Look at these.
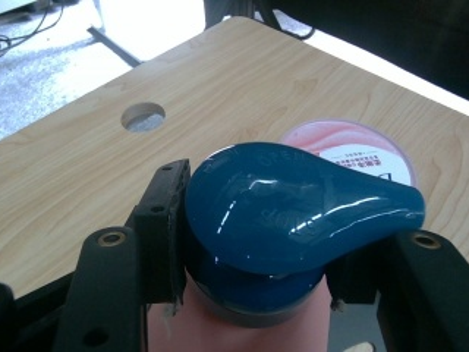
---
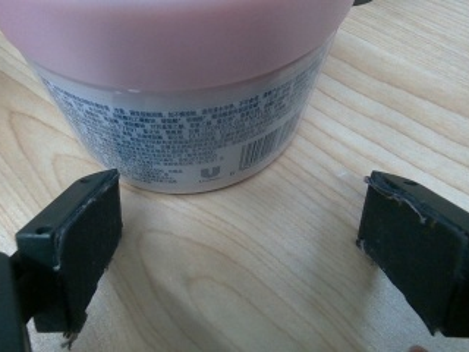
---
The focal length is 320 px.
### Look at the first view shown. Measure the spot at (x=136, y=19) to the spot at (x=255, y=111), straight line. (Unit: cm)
159.6 centimeters

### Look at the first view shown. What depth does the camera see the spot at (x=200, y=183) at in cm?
8.3 centimeters

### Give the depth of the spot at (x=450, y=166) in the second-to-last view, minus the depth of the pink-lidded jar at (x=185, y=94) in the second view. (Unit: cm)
25.3 centimeters

